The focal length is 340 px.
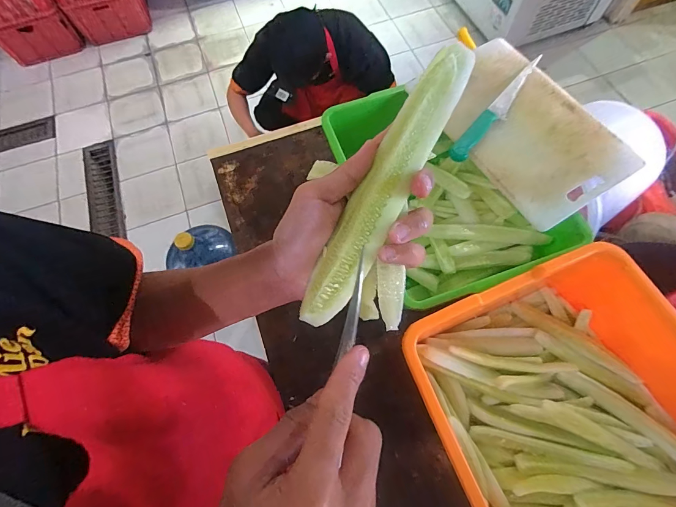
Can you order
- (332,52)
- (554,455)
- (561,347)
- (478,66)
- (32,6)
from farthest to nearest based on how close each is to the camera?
(32,6) > (332,52) > (478,66) > (561,347) > (554,455)

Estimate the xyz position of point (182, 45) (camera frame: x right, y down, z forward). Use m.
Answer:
(-0.979, -1.307, 2.106)

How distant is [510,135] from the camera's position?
563 millimetres

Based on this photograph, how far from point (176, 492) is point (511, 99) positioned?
27.24 inches

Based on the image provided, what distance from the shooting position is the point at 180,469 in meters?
0.254

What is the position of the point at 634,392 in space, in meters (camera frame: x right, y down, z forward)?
(0.423, 0.198, 0.492)

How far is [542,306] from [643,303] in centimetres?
13.1

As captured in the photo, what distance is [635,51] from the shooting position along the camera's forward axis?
184.4cm

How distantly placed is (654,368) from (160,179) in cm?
200.4

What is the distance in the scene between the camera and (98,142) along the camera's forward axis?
1840mm

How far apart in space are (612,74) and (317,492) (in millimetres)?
2470

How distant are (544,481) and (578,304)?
263mm

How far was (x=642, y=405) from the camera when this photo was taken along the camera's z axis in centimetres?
48.6

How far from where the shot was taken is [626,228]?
74.9 cm

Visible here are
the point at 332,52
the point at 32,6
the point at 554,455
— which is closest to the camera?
the point at 554,455

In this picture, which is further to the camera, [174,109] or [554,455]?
[174,109]

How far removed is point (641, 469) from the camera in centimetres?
44.6

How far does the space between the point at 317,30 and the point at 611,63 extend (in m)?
1.686

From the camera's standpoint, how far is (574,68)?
1.848m

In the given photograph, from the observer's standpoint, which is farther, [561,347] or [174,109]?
[174,109]

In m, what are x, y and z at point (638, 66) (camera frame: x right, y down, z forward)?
(1.622, -1.009, 1.824)

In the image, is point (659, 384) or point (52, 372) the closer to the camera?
point (52, 372)

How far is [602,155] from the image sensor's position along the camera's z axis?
54.3cm
